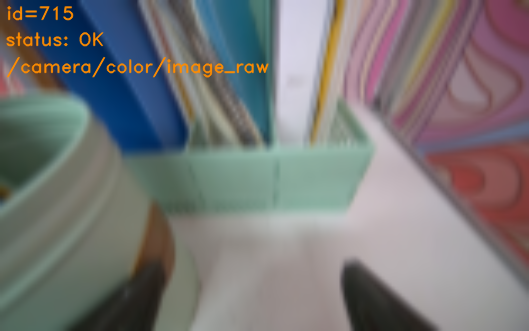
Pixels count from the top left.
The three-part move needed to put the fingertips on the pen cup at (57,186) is 6.7 cm left, 5.5 cm up and 1.1 cm back.
